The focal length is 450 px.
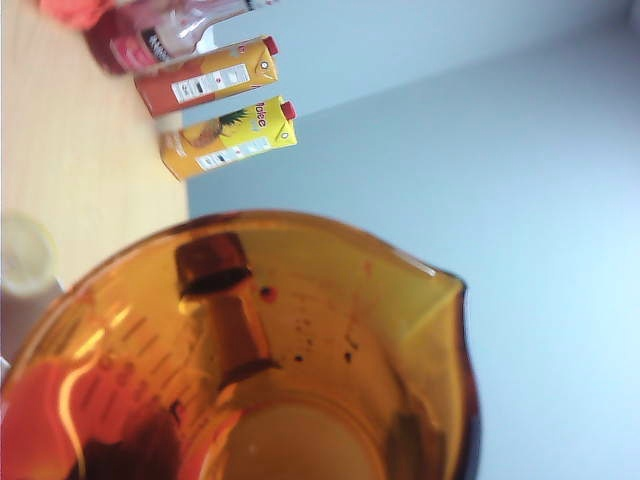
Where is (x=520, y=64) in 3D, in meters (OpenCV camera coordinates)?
(1.024, -0.915, 2.404)

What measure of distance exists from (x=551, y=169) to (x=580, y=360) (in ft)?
2.77

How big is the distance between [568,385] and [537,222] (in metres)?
0.66

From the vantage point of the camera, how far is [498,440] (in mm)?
1590

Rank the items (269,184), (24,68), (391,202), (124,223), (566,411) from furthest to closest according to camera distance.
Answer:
1. (269,184)
2. (391,202)
3. (566,411)
4. (124,223)
5. (24,68)

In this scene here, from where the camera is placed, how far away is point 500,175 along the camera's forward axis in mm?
2077

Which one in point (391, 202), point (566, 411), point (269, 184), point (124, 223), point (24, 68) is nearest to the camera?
point (24, 68)

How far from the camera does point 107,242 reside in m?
0.56

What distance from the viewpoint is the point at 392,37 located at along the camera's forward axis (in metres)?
2.20

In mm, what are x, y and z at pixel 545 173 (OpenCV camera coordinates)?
(976, -289, 2030)

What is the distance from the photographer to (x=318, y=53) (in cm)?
218.0

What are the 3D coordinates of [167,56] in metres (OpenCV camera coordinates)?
(-0.236, -0.272, 0.682)

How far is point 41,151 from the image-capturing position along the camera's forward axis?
0.48 m

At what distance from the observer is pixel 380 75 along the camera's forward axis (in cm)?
239.8

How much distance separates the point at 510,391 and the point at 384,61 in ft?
5.38

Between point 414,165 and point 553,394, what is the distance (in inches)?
45.15

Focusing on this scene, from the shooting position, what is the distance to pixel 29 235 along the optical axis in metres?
0.28

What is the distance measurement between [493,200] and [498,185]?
86 mm

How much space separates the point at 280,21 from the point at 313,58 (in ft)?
0.86

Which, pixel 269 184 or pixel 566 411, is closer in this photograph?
pixel 566 411

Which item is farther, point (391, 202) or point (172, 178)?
point (391, 202)

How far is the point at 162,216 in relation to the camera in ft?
2.40

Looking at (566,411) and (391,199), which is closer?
(566,411)
